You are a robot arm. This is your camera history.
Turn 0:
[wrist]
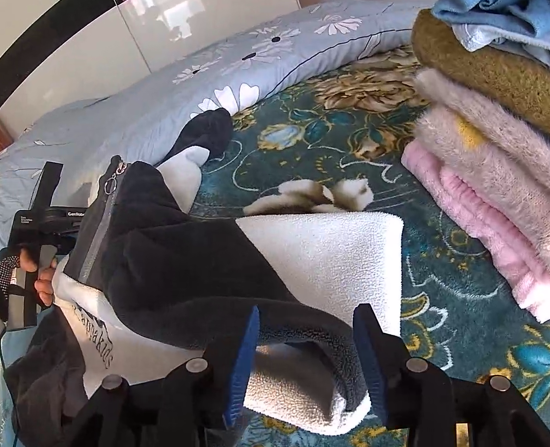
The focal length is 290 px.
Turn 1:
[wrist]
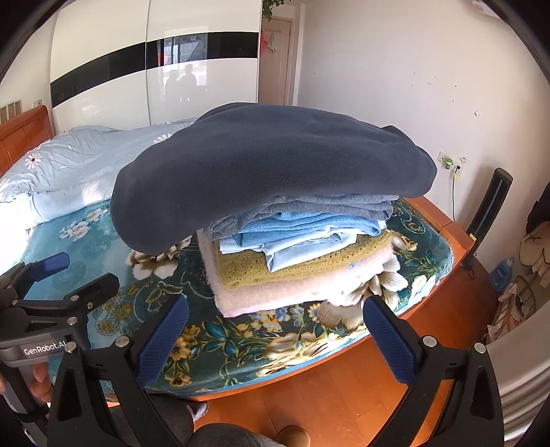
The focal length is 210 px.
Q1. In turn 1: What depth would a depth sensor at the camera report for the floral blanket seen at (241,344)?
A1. 29.2 centimeters

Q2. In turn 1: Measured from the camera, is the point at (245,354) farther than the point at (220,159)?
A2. yep

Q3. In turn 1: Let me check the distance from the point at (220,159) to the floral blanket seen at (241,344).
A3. 26.5 centimeters

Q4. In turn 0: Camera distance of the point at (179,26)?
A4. 140.5 centimeters

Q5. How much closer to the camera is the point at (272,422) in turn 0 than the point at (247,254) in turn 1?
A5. 5.8 centimeters

